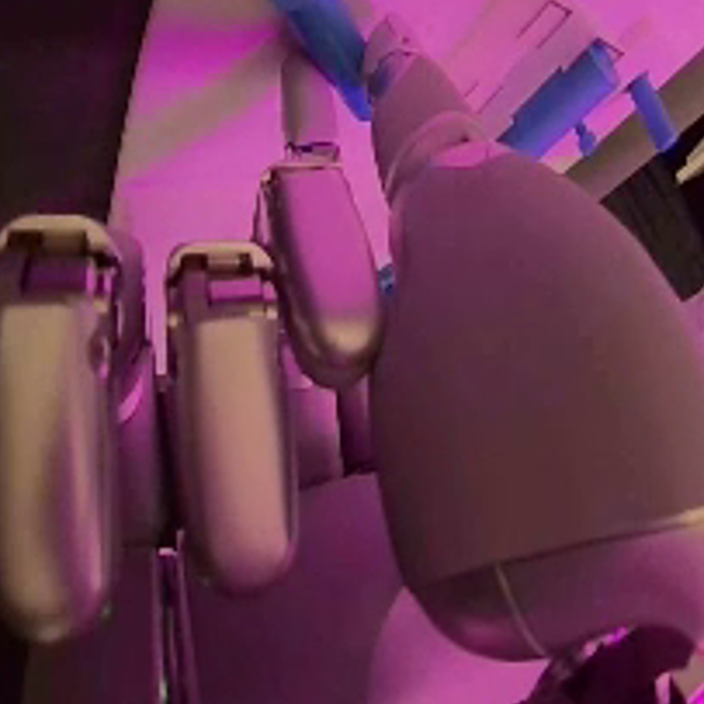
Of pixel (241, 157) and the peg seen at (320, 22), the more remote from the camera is pixel (241, 157).
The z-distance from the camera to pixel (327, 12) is 10 cm.
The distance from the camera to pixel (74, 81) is 10 cm.
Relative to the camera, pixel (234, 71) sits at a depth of 12 cm.
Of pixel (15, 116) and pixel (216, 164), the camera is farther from pixel (216, 164).
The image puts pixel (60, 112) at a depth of 10 cm.
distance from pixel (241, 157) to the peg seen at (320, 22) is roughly 7 cm
